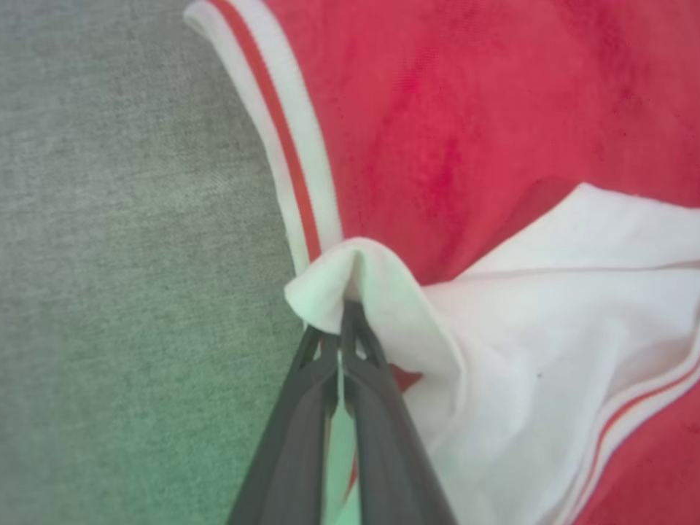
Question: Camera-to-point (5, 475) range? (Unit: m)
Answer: ~0.109 m

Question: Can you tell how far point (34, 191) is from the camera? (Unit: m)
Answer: ~0.117 m

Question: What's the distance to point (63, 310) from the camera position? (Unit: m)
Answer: ~0.114 m

